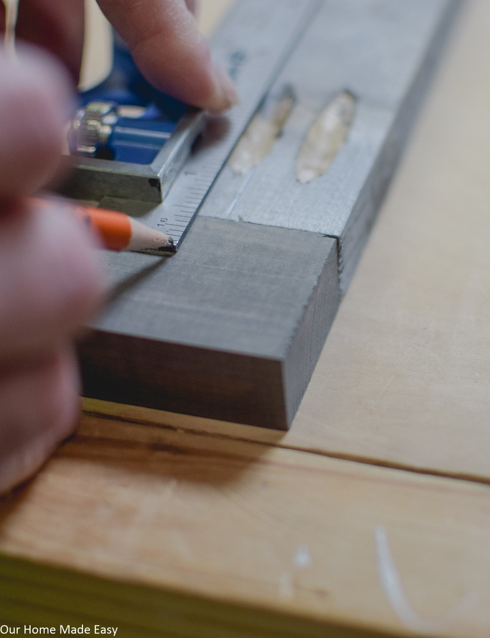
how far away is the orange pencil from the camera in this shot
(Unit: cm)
about 23.6 centimeters

